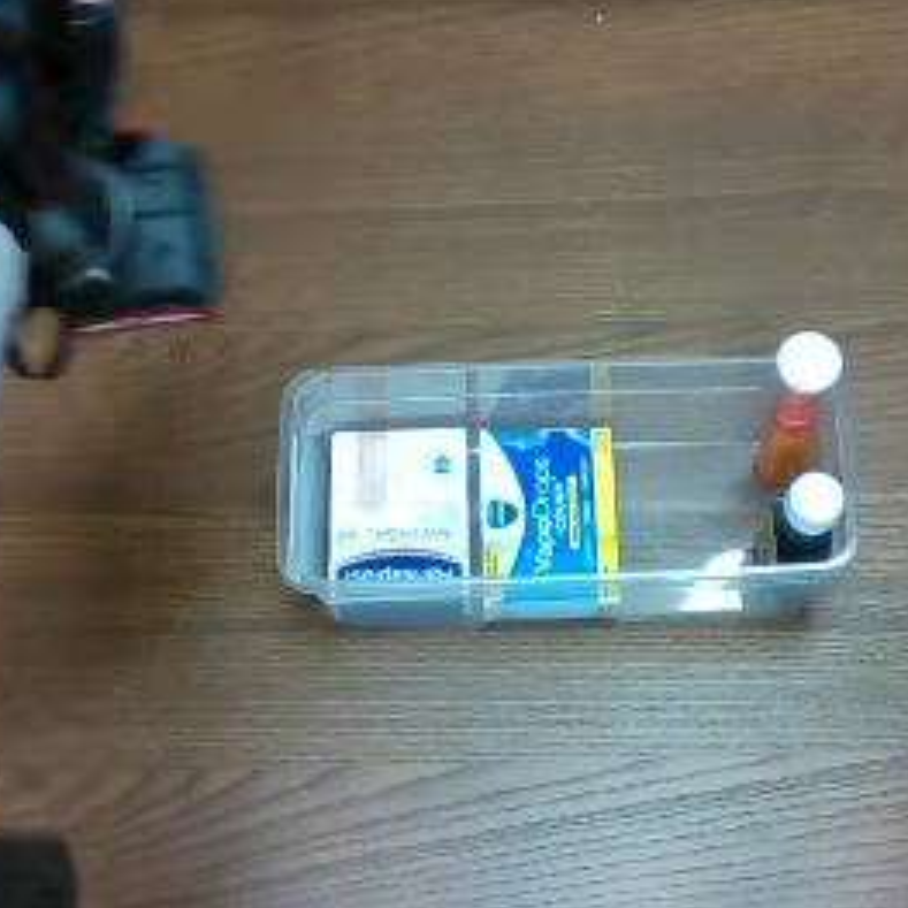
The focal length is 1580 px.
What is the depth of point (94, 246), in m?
0.598
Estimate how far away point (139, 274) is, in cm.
63.8
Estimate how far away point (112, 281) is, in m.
0.638
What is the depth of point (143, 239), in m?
0.638
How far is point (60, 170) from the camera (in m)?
0.508
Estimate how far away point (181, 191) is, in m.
0.639
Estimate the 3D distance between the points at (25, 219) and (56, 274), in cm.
11.4
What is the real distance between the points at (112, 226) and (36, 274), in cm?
3.5
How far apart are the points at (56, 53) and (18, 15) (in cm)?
3.1
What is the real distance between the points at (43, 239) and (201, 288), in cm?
14.7
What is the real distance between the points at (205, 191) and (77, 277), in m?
0.075
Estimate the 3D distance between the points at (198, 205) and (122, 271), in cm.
4.6
